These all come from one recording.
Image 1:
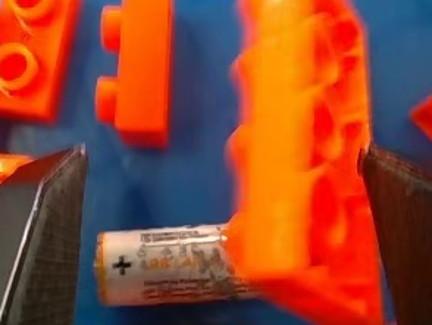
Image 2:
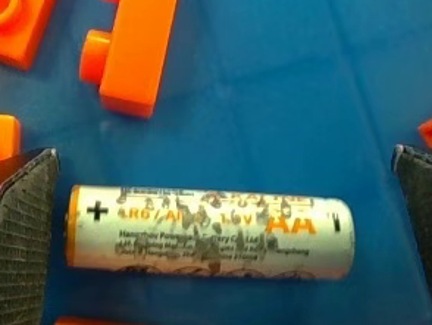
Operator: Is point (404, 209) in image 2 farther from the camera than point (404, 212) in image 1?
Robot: yes
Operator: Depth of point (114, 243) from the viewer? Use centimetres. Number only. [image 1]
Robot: 10.9
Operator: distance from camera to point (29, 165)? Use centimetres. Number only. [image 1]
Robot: 9.0
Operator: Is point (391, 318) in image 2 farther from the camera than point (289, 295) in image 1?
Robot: yes
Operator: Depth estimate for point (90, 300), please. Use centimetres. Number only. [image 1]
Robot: 11.9
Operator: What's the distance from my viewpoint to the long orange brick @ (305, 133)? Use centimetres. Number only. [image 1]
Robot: 8.9
